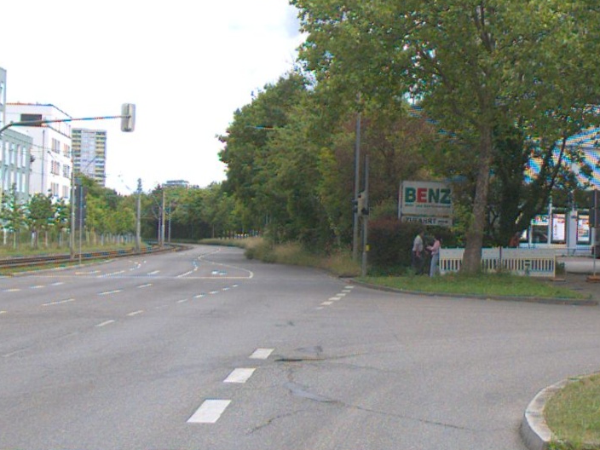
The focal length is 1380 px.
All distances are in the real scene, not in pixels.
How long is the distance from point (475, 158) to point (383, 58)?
5649mm

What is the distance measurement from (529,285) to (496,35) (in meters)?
7.15

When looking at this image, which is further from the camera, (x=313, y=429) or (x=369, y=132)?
(x=369, y=132)

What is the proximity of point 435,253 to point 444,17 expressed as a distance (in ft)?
35.4

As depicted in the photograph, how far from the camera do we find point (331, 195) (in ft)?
193

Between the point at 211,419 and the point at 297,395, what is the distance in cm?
193

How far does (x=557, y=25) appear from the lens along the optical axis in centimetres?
3834

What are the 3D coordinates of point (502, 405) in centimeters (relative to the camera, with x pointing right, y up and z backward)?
(190, -161, -1284)

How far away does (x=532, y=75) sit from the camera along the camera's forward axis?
1543 inches

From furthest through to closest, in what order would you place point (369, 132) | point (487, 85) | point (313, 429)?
point (369, 132) > point (487, 85) > point (313, 429)

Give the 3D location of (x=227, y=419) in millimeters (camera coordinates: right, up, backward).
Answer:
(-597, -1559, -11575)

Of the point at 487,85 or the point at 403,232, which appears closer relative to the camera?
the point at 487,85

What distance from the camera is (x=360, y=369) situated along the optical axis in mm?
16103

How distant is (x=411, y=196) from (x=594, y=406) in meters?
42.9

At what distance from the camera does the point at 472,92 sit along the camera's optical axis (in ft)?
160

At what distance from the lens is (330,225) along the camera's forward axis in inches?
2670

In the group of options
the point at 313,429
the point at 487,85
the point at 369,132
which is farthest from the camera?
the point at 369,132

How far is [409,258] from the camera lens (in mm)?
52584

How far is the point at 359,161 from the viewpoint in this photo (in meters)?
56.8

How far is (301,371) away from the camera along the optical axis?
624 inches

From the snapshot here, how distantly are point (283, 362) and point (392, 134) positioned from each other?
133 ft

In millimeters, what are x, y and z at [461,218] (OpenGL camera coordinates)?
(6206, 234, -52630)
